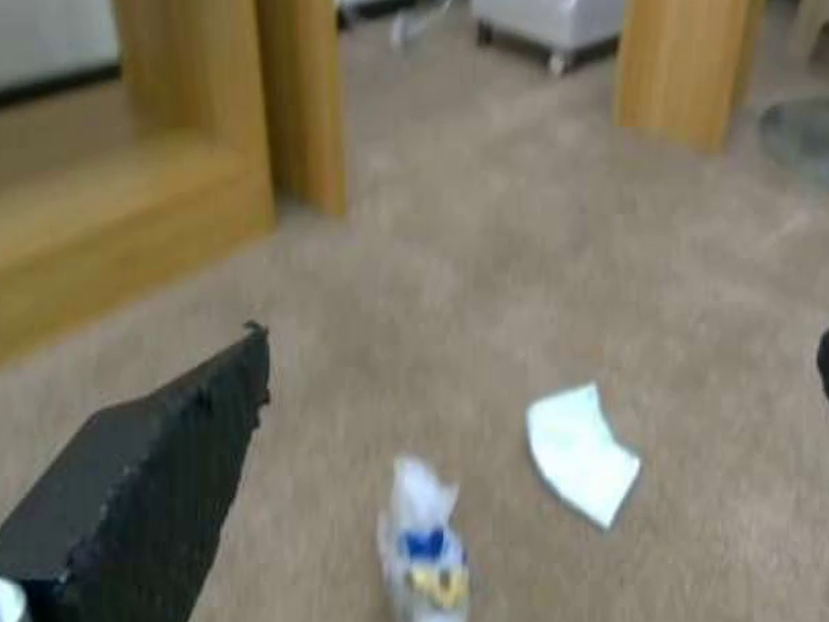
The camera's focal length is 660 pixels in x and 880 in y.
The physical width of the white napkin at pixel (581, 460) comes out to 8.9 centimetres.
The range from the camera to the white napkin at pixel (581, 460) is 69.0 centimetres.
